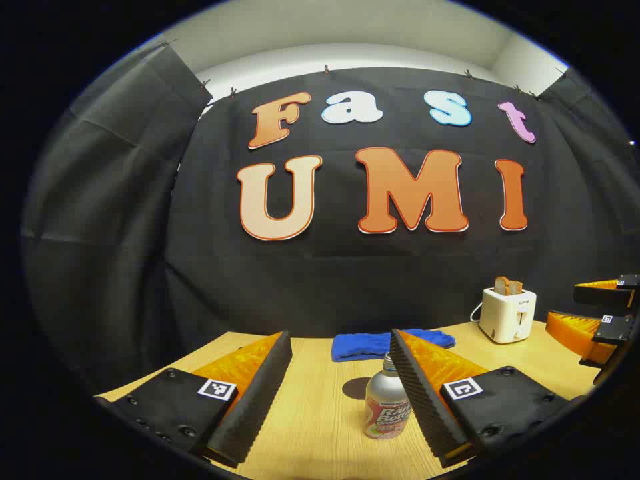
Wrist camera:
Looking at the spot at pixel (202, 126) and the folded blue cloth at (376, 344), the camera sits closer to the folded blue cloth at (376, 344).
